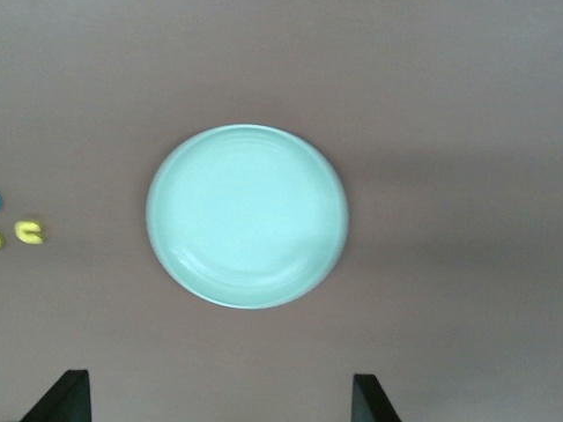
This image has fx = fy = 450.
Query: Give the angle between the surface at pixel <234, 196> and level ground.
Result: 2°
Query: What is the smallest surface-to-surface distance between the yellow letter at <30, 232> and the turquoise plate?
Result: 12.5 cm
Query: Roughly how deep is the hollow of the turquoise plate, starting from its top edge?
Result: 1.8 cm
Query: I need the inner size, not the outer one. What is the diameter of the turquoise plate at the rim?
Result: 19.2 cm
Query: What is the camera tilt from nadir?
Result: 19°
